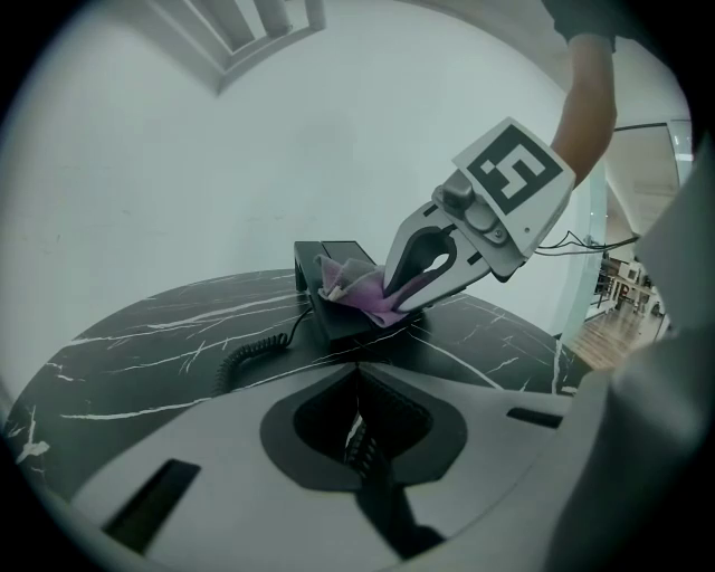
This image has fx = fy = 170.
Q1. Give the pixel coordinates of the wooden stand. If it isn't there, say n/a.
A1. n/a

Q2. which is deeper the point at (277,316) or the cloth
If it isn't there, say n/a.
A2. My answer is the point at (277,316).

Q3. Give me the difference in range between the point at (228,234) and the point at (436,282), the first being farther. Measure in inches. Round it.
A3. 18 inches farther.

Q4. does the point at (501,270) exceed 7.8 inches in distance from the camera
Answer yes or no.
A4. no

